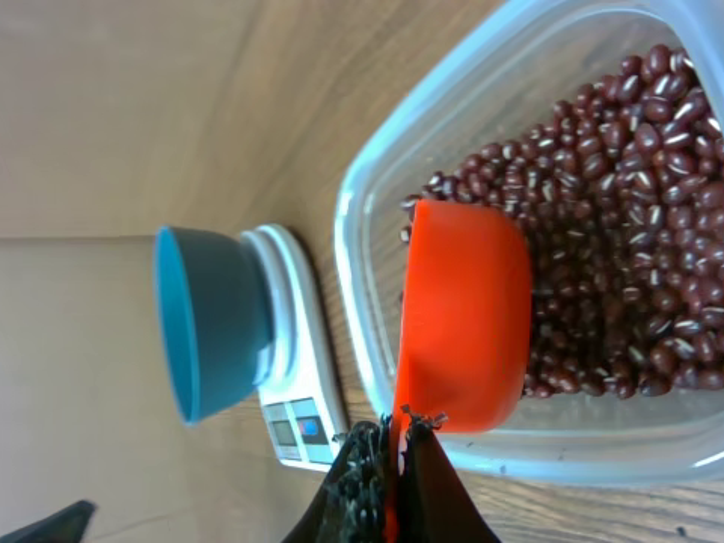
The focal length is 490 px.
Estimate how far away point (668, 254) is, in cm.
12.8
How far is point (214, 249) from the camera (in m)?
0.38
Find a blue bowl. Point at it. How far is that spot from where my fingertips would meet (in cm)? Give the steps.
Where the fingertips would meet: pixel (403, 449), depth ≈ 9.5 cm
Blue bowl: pixel (208, 281), depth ≈ 35.5 cm
Forward = object depth - fingertip depth = 35.5 - 9.5 = 26.0 cm
Right of the fingertips ≈ -14.2 cm
Down from the fingertips ≈ -2.6 cm
Straight-line distance = √(forward² + right² + down²) = √(26.0² + (-14.2)² + (-2.6)²) = 29.7 cm
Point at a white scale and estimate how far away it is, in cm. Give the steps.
Pixel: (303, 408)
Opposite edges: (262, 227), (316, 470)
Span in pixels = √((316 - 262)² + (470 - 227)²) = 249 px
Real span ≈ 21.2 cm
Depth = focal length × real span / span in pixels = 490 × 21.2 / 249 = 41.7 cm
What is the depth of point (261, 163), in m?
0.50
